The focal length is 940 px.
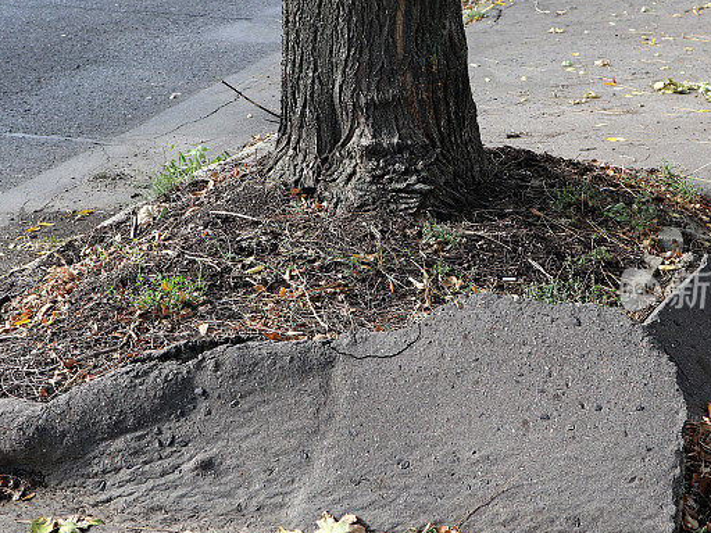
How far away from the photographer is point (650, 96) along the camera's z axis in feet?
22.2

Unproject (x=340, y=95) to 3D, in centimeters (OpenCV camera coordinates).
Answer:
(-6, -72, 398)

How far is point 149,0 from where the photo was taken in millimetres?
10128

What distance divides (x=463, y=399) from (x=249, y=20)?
700 centimetres

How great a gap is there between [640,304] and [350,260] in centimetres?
115

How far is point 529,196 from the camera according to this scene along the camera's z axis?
14.0 feet

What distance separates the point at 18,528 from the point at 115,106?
4525 mm

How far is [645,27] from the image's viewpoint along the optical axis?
8713mm

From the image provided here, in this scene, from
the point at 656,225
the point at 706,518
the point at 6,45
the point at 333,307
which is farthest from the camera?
the point at 6,45

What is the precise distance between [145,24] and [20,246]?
15.6 ft

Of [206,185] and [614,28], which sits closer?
[206,185]

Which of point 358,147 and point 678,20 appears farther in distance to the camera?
point 678,20

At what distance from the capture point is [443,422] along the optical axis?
315 centimetres

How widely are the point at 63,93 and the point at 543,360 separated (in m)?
5.25

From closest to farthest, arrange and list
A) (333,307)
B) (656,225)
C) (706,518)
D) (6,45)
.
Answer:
(706,518), (333,307), (656,225), (6,45)

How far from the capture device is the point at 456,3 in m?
4.03

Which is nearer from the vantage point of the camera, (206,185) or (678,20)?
(206,185)

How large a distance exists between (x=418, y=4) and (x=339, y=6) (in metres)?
0.32

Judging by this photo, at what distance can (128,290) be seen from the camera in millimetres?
3754

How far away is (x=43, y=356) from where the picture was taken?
11.7ft

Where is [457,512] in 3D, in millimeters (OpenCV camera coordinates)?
(321, 775, 2944)

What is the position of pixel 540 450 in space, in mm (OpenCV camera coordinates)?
(600, 595, 3029)

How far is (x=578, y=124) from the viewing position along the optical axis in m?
6.21
